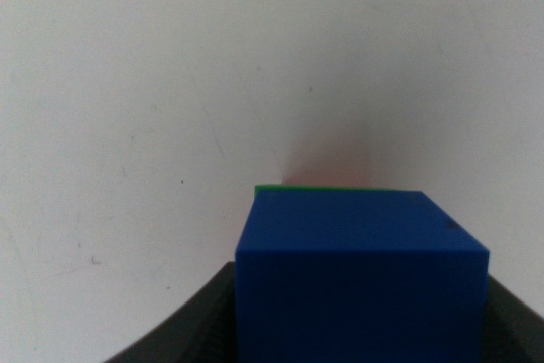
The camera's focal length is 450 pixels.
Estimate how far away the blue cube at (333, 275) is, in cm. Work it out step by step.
True span ≈ 5.5 cm
Opposite edges: (236, 275), (487, 275)
Span in pixels = 487 − 236 = 251 px
Distance = focal length × true span ÷ span in pixels = 450 × 5.5 ÷ 251 = 9.9 cm
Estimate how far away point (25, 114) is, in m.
0.232
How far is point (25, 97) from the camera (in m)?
0.232
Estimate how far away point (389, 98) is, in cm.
24.4
